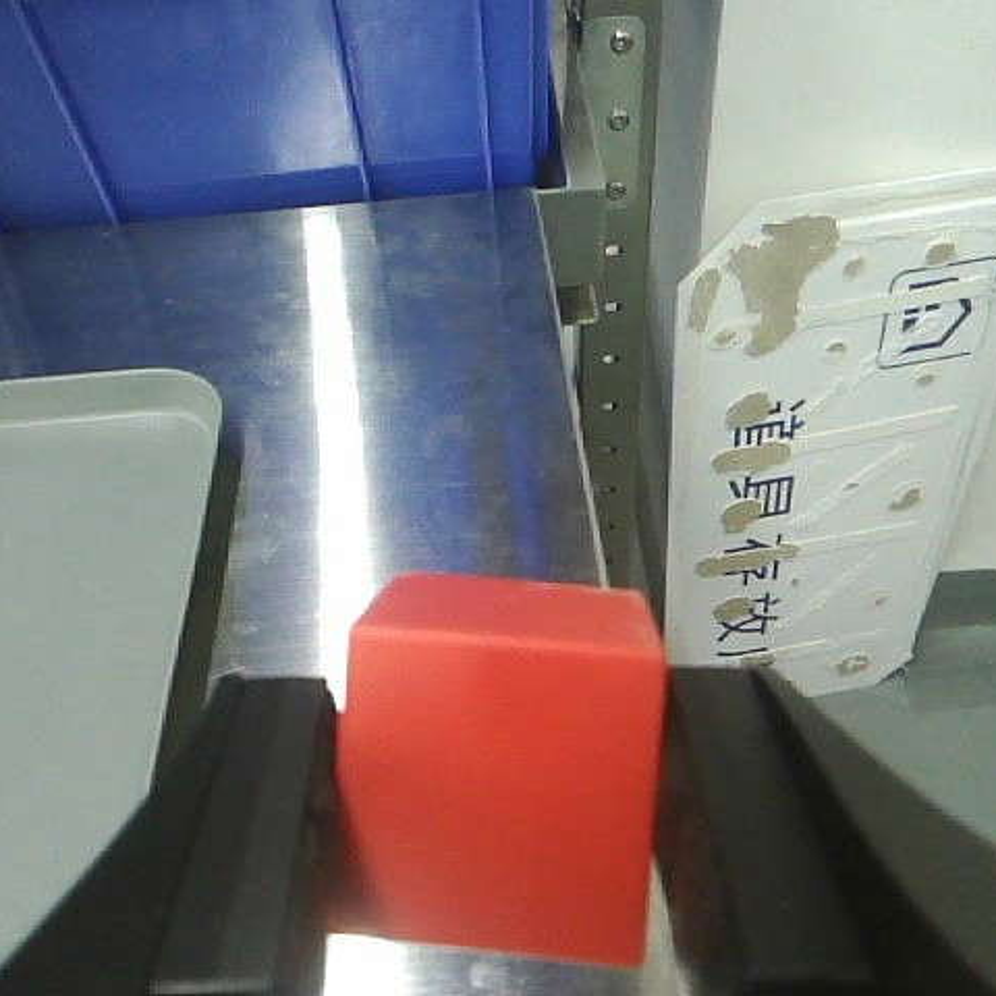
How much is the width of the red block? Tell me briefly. roughly 3 centimeters
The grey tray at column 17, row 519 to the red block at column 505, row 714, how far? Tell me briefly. About 32 centimeters.
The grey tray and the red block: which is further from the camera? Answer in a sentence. The grey tray is further.
